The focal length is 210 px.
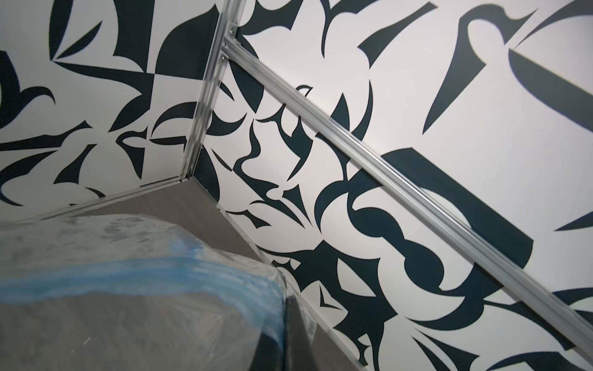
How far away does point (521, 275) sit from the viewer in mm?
337

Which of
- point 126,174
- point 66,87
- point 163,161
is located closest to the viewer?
point 66,87

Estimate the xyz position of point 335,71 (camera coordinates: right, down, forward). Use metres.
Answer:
(0.104, -0.222, 0.427)

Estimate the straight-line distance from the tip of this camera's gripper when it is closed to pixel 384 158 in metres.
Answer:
0.395

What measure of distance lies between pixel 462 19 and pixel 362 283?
1.683 ft

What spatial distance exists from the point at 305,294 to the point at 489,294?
41.3 cm

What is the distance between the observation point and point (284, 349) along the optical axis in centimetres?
7.1

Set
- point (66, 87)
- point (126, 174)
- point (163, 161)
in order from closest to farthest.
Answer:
point (66, 87)
point (126, 174)
point (163, 161)

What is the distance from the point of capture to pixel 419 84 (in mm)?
362

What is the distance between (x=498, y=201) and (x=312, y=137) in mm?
351

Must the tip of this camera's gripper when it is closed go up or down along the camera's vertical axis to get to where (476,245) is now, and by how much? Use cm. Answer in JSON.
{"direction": "down", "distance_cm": 4.4}

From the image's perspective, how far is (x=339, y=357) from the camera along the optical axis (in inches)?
20.94

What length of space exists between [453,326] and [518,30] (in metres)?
0.495

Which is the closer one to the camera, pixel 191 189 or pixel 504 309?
pixel 504 309

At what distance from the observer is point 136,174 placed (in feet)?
1.941

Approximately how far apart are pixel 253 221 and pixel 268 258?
117mm

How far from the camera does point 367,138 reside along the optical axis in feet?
1.406

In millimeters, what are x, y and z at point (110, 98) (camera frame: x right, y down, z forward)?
(-359, -170, 427)

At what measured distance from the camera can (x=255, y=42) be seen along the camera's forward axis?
1.655 feet

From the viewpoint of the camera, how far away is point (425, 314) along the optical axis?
456 millimetres

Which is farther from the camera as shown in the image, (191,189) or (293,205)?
(191,189)

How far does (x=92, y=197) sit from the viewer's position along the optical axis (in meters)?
0.532

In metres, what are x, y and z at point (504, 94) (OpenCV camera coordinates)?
(0.329, -0.129, 0.312)

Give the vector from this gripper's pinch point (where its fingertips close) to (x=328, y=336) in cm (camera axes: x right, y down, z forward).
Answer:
(11.2, 32.2, 46.3)

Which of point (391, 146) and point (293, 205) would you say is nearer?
point (391, 146)

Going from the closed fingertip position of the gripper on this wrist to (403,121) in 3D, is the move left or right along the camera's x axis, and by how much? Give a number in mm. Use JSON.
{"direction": "right", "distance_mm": 216}

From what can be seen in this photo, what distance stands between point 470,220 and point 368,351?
413mm
